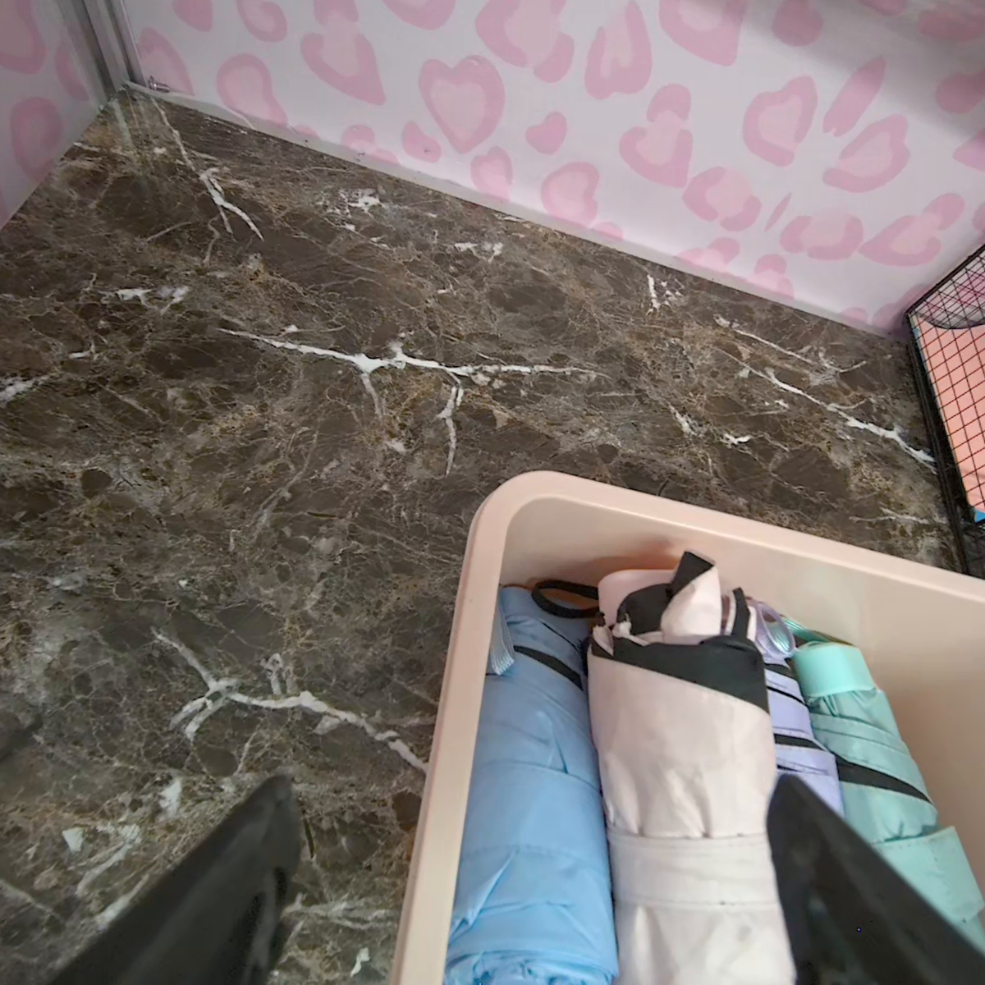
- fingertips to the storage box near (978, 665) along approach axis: 6.3 inches
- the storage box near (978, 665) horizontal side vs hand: Right
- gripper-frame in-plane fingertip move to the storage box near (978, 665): Right by 9.4 inches, down by 4.8 inches
